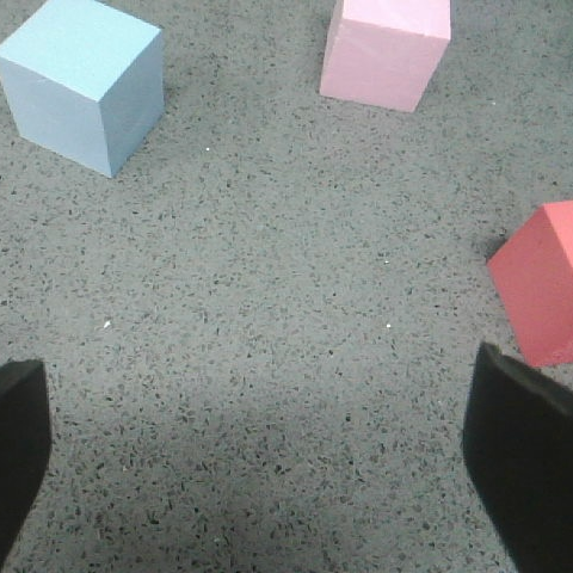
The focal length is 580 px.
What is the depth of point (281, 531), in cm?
24.9
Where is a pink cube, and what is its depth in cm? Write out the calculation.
Position in the image: (384, 44)
Edges: (328, 41), (441, 58)
Apparent size = sqrt((441 - 328)^2 + (58 - 41)^2) = 114 px
True size: about 6.6 cm
Distance from the camera = focal length * true size / apparent size = 580 * 6.6 / 114 = 33.6 cm
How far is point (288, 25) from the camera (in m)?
0.407
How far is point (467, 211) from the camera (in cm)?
34.5
